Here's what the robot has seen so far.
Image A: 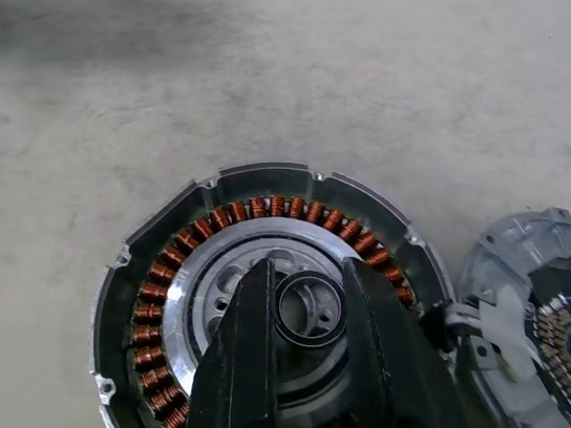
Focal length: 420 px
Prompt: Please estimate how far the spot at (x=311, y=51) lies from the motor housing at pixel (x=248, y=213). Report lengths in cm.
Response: 10.4 centimeters

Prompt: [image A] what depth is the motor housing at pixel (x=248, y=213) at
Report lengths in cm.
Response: 12.6 centimeters

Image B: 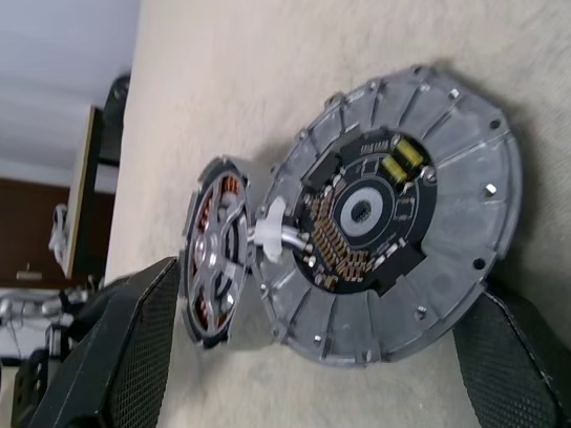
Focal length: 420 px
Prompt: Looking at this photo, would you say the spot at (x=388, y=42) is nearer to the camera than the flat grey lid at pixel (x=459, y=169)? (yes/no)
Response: no

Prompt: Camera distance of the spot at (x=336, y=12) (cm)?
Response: 17.6 centimeters

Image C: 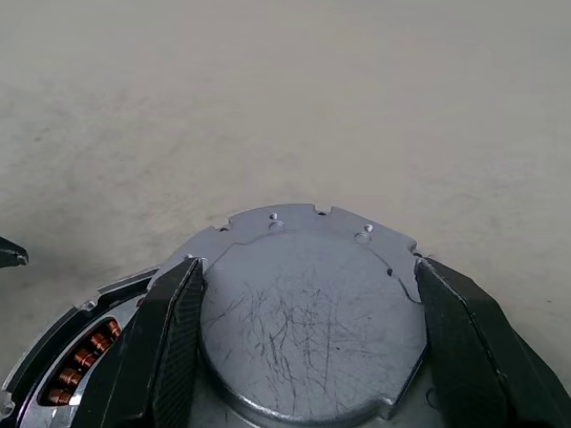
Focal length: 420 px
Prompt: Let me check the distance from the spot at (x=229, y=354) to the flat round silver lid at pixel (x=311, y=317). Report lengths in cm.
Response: 2.0 centimeters

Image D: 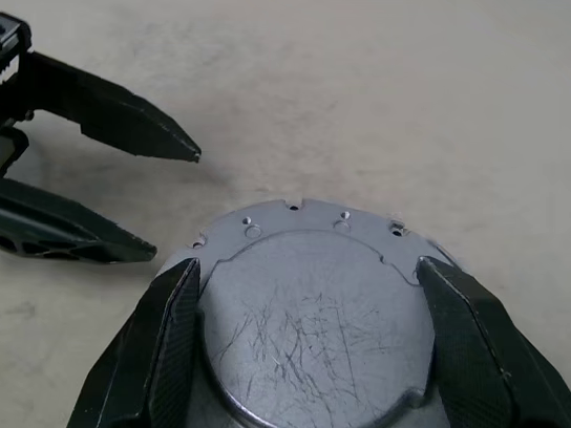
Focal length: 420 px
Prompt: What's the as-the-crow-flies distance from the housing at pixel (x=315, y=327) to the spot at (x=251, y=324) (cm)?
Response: 1.5 centimeters

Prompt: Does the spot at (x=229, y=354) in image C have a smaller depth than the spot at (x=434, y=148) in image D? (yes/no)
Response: yes

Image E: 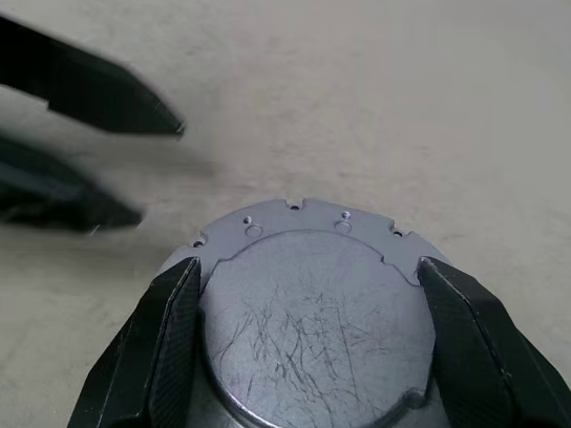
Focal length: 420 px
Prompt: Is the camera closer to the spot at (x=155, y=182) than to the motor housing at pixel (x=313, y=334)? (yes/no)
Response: no

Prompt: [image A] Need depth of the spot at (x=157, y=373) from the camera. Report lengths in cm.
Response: 10.0 centimeters

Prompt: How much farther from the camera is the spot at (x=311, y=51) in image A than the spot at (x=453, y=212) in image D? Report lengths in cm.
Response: 3.7 centimeters

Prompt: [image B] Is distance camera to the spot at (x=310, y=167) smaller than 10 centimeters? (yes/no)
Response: no

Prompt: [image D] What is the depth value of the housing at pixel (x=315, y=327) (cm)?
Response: 9.5 centimeters

